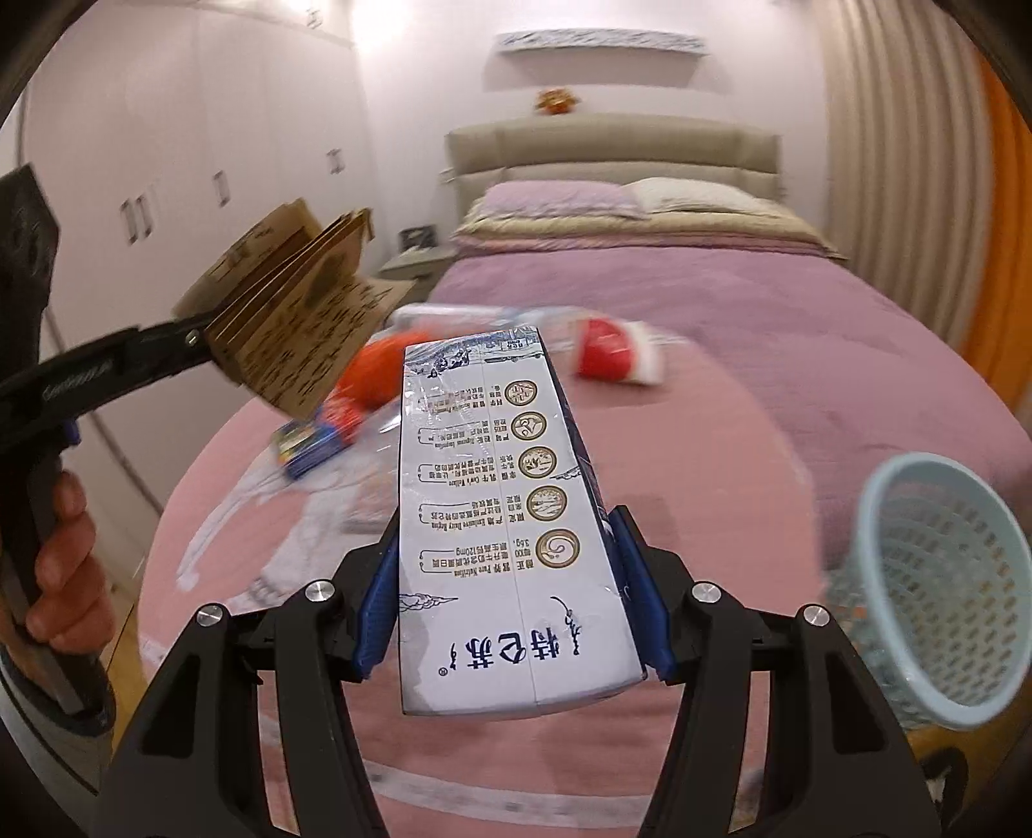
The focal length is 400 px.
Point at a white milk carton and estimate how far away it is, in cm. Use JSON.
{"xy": [514, 618], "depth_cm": 8.1}
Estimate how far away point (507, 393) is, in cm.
13.3
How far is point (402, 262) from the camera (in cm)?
202.1
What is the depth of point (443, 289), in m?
1.220
